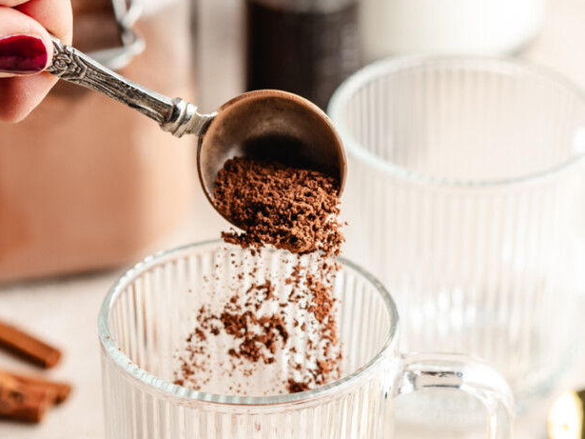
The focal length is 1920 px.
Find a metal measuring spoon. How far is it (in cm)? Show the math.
Position in the image: (226, 125)
Edge pixels: (48, 69), (343, 156)
Size in pixels = √((343 - 48)² + (156 - 69)²) = 308 px
Physical size ≈ 9.0 cm
Distance = focal length × physical size / size in pixels = 1920 × 9.0 / 308 = 56.1 cm
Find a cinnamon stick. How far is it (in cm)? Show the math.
Position in the image: (43, 388)
Edge pixels: (6, 373), (68, 394)
Size in pixels = √((68 - 6)² + (394 - 373)²) = 65 px
Physical size ≈ 2.3 cm
Distance = focal length × physical size / size in pixels = 1920 × 2.3 / 65 = 67.9 cm
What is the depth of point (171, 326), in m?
0.589
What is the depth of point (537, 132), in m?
0.681
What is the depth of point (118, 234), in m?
0.719
